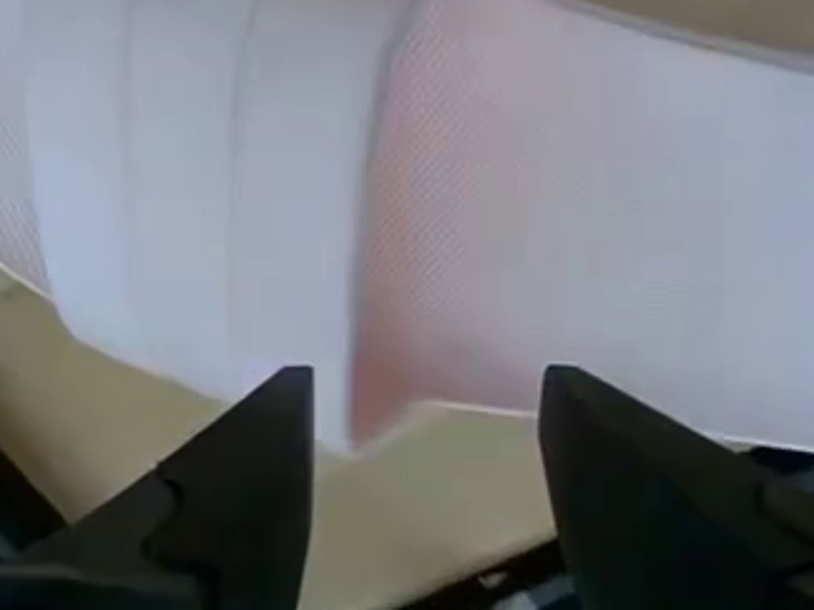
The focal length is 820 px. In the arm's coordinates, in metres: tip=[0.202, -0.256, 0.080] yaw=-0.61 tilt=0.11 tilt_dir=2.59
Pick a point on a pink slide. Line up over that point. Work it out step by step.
Pink slide: pixel (317, 151)
Spot straight below the gripper: (412, 263)
Gap right in the image ≈ -0.016 m
Gap up in the image ≈ 0.025 m
Image right, in the arm's axes = (cos(yaw), sin(yaw)) = (cos(-0.61), sin(-0.61)) = (0.820, -0.573)
Image up, in the arm's axes = (-sin(yaw), cos(yaw)) = (0.573, 0.820)
Move = gap right * image right + gap up * image up = -0.016 * (0.820, -0.573) + 0.025 * (0.573, 0.820) = (0.001, 0.030) m
Goal = tip + move = (0.202, -0.256) + (0.001, 0.030) = (0.203, -0.226) m
Distance to move = sqrt(0.001^2 + 0.030^2) = 0.030 m
Already lined up (within 0.02 m)? 0.030 >= 0.02, so no
